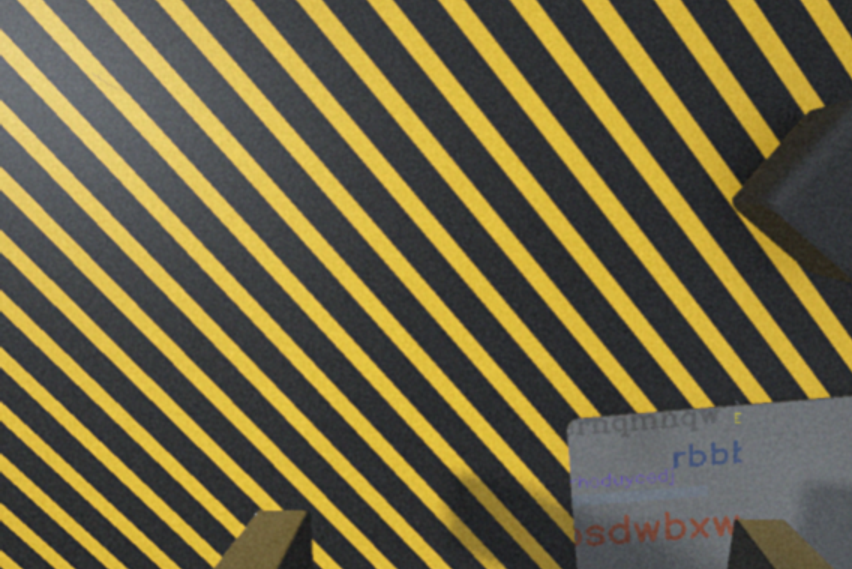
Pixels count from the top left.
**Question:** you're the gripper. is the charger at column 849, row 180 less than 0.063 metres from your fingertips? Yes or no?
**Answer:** no

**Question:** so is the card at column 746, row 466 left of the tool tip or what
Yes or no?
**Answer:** no

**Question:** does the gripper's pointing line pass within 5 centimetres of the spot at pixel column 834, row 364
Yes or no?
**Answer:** no

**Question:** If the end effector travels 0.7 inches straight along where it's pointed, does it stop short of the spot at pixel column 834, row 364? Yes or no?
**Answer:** yes

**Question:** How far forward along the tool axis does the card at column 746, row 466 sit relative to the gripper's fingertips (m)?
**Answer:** approx. 0.03 metres

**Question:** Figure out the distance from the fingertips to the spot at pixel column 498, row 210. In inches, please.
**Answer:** approx. 3 inches

